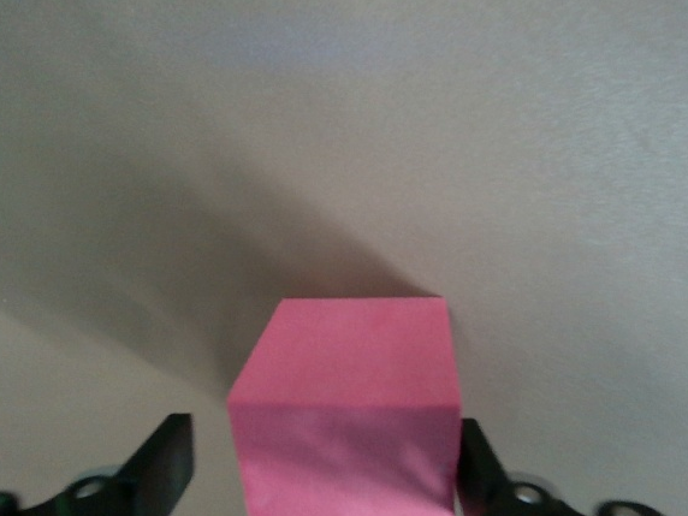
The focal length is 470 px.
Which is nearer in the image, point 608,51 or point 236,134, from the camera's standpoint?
point 608,51

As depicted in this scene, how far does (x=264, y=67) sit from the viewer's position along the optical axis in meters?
0.14

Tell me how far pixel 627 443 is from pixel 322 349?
0.424 ft

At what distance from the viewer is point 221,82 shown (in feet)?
0.47

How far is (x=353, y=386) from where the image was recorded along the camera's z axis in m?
0.12

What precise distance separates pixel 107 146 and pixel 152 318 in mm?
65

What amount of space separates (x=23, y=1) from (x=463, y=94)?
135 millimetres

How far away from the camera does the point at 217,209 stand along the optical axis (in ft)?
0.52

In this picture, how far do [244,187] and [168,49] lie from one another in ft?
0.15

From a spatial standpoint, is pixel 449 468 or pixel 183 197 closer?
pixel 449 468

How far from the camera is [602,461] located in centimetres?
17.9

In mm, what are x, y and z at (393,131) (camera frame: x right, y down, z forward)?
(15, -39, 143)

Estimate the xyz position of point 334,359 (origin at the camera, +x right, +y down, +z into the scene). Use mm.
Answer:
(-2, 28, 130)

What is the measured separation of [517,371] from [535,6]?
0.388 ft

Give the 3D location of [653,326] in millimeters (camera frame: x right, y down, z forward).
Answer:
(106, 23, 155)

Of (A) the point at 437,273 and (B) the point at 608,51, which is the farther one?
(A) the point at 437,273

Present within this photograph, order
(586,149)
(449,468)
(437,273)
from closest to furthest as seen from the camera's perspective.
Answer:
1. (449,468)
2. (586,149)
3. (437,273)

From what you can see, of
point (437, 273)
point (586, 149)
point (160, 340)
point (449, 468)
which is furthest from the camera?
point (160, 340)

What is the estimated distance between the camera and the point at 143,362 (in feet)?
0.62

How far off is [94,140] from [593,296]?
175mm

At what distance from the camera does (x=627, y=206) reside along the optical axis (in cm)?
14.2

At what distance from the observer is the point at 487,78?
5.30 inches

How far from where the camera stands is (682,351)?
158 millimetres
